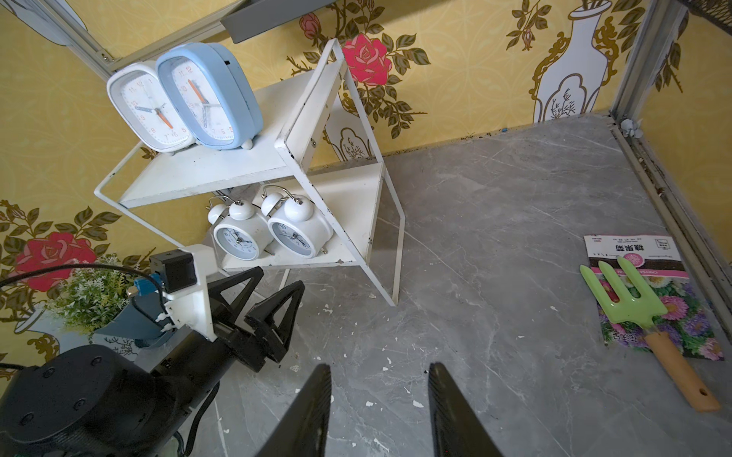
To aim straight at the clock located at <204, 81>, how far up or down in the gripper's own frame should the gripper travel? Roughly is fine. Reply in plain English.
Just 4 in up.
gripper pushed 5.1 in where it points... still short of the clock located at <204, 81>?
yep
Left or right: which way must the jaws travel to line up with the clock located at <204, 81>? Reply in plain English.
Left for the clock located at <204, 81>.
